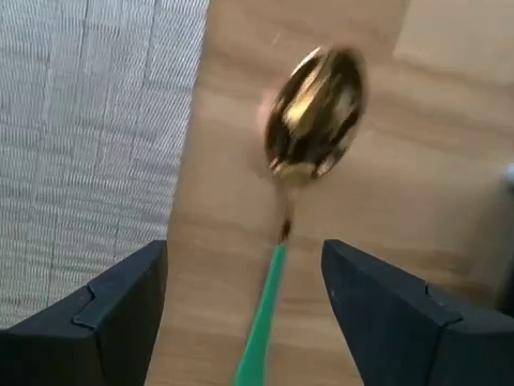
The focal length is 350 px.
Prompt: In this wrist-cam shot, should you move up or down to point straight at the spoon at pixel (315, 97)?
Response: Up

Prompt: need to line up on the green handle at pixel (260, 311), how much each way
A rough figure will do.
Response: Right 1 cm, down 4 cm

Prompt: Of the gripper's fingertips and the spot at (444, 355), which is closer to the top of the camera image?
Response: The gripper's fingertips

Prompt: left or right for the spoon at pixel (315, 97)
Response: Right

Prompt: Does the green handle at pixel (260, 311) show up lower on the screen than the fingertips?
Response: Yes

